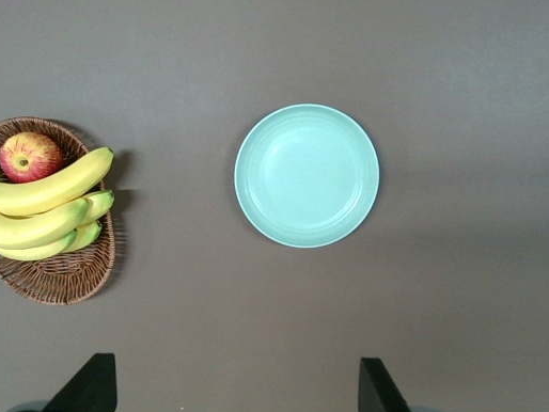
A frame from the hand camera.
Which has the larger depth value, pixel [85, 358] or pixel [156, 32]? pixel [85, 358]
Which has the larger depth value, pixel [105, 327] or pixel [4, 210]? pixel [105, 327]
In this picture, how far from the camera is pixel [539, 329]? 63 centimeters
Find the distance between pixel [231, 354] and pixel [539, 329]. 48 centimeters
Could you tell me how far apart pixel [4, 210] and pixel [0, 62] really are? 22 centimeters
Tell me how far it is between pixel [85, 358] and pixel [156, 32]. 52 centimeters
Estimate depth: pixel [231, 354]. 66 centimeters
